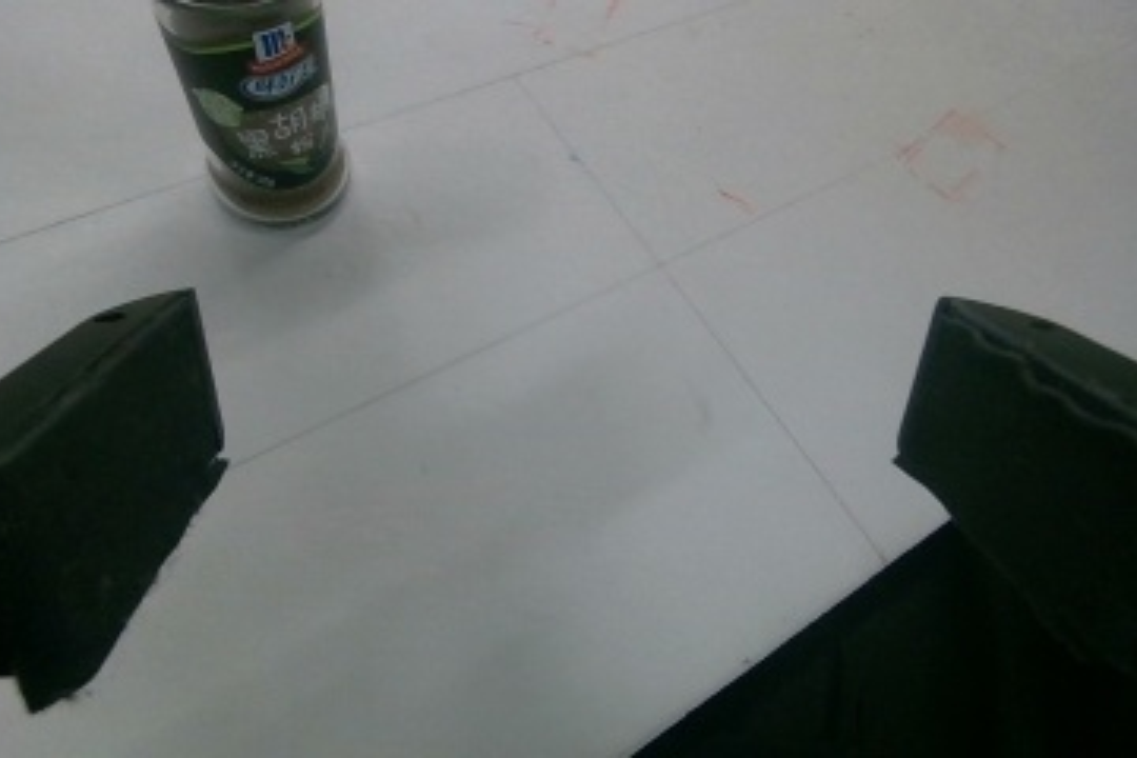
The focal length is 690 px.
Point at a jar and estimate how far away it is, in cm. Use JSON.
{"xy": [244, 45], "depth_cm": 15.2}
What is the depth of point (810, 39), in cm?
27.7
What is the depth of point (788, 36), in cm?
27.6
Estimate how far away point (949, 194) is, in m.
0.25
